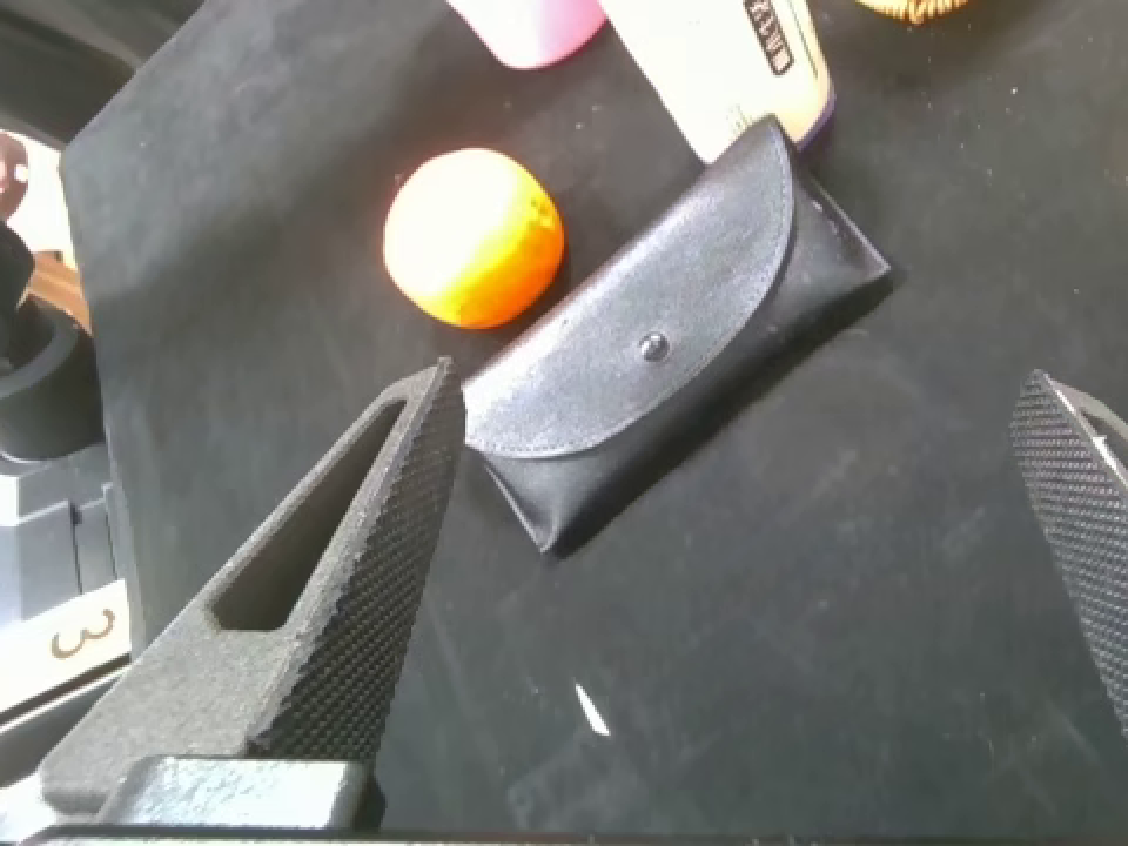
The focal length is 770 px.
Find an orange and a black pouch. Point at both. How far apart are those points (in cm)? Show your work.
Orange: pixel (473, 236), depth ≈ 30.5 cm
Black pouch: pixel (663, 365), depth ≈ 26.3 cm
Offset across the image ≈ 9.5 cm
Depth offset = 30.5 - 26.3 = 4.2 cm
Distance = sqrt(offset across the image^2 + depth offset^2) = sqrt(9.5^2 + 4.2^2) = 10.4 cm
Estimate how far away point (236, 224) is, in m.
0.481
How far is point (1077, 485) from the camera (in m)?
0.110
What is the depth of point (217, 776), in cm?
6.6
